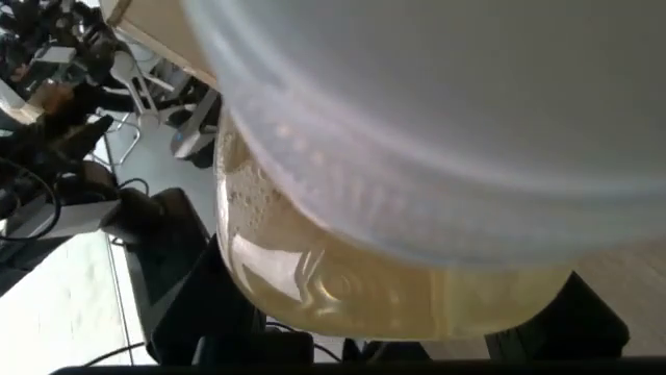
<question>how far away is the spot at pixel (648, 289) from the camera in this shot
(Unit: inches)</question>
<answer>Approximately 10.5 inches.</answer>
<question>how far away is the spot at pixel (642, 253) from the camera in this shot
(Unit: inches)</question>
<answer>Approximately 10.9 inches.</answer>
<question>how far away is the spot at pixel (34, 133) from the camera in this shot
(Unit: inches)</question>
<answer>Approximately 14.5 inches.</answer>
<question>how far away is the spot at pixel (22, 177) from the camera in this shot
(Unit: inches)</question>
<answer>Approximately 13.6 inches.</answer>
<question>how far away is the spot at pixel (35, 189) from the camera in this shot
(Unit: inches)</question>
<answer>Approximately 13.9 inches.</answer>
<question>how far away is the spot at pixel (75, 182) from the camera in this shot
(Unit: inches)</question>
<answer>Approximately 15.0 inches.</answer>
